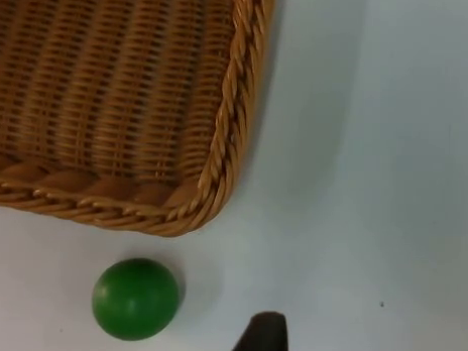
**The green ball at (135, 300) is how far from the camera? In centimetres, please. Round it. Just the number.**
32

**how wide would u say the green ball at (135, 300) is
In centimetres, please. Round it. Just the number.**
5

